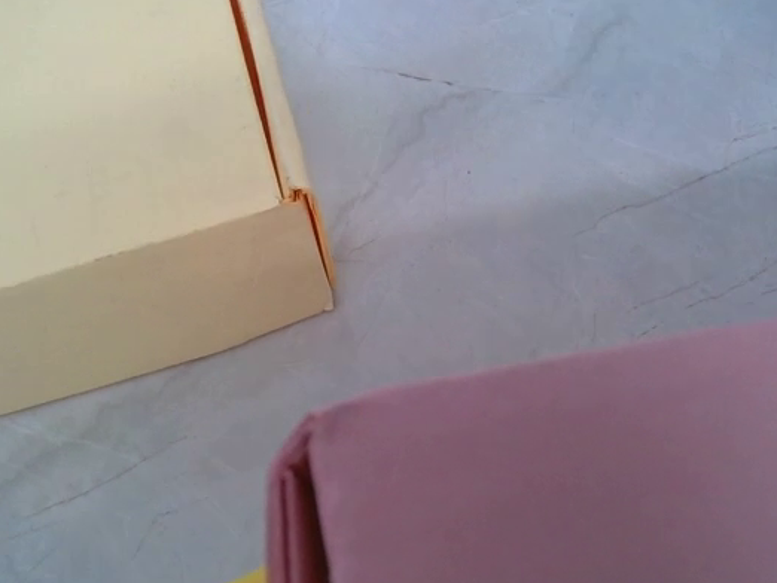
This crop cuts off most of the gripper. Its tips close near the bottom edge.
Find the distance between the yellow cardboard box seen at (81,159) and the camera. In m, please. 0.126 m
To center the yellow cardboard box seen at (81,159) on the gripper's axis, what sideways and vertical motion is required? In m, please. Left: 0.063 m / up: 0.055 m
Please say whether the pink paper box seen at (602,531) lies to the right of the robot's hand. Yes
